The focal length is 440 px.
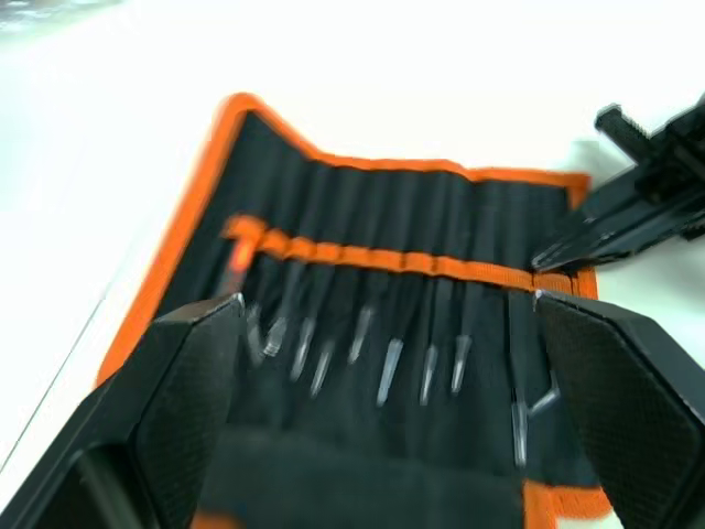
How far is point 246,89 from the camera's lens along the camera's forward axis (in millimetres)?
310

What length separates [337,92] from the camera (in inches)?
11.72

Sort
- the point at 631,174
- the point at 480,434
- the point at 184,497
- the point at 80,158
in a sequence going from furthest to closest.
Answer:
the point at 80,158 > the point at 631,174 > the point at 480,434 > the point at 184,497

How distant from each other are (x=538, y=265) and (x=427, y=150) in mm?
96

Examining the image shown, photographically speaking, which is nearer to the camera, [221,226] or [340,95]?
[221,226]

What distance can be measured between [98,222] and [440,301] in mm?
201

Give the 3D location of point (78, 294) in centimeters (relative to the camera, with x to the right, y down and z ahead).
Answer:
(-14.4, 1.7, 22.6)

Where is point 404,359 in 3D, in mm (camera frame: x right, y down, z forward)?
(23, 42, 188)

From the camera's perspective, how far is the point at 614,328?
0.072 metres

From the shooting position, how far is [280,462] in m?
0.166

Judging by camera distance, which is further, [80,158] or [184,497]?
[80,158]

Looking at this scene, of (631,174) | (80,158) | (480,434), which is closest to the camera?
(480,434)

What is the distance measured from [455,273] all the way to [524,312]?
0.035 meters

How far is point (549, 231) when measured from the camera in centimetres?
22.0

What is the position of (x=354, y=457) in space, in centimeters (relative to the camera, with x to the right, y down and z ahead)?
(0.1, 7.6, 16.7)

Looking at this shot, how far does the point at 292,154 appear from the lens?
251 mm

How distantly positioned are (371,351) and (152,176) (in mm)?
179

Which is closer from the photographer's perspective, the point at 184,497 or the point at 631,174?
the point at 184,497

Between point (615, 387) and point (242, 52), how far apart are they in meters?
0.351

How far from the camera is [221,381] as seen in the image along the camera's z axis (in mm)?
87

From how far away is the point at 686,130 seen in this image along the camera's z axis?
0.604 ft

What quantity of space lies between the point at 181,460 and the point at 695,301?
0.223 meters

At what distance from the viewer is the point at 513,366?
180 millimetres
